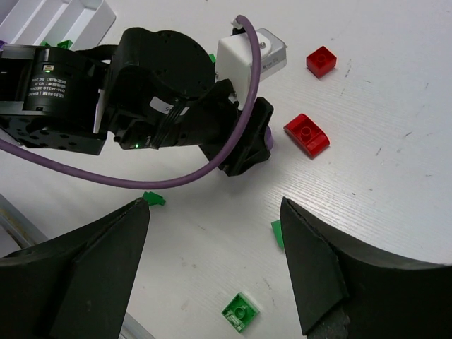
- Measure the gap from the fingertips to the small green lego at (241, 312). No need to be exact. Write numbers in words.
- twenty-four centimetres
